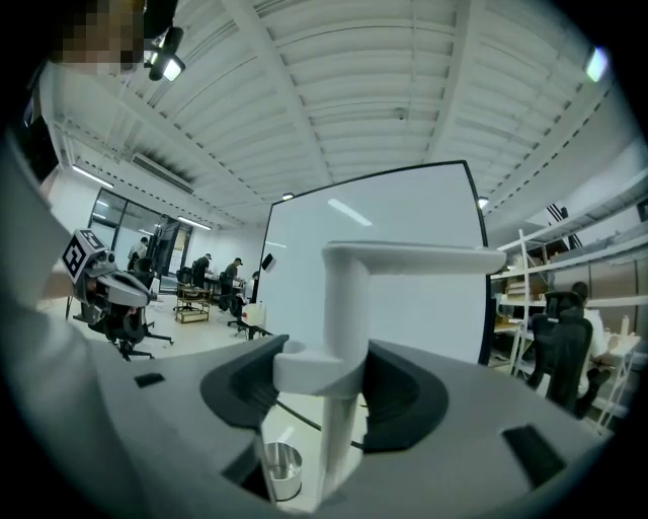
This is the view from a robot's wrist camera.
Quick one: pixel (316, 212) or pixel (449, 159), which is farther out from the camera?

pixel (449, 159)

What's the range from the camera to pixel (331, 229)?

about 0.75 m

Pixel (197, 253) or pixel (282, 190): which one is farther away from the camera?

pixel (197, 253)

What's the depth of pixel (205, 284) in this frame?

about 3.60 m

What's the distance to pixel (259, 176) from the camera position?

about 2.47 m

